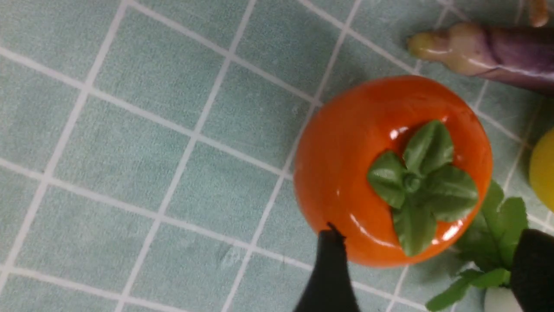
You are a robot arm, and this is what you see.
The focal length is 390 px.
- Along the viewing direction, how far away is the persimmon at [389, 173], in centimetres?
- Maybe 13.7 cm.
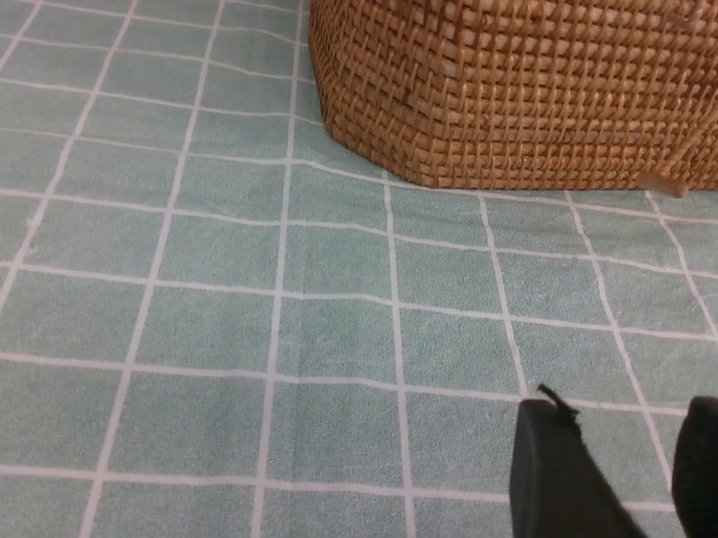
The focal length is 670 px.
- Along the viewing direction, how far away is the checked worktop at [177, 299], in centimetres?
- Maybe 25.3 cm.
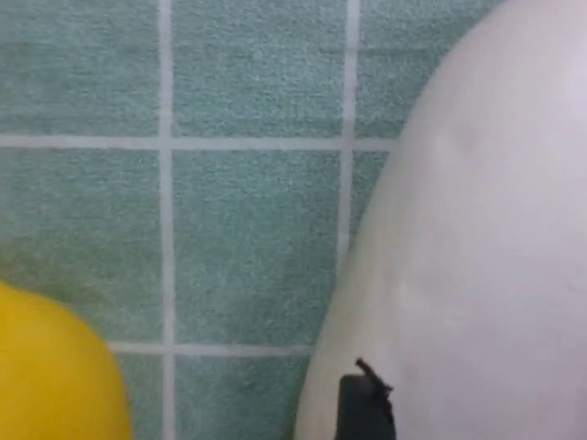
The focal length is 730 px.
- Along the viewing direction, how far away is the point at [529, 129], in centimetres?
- Maybe 12.2 cm.
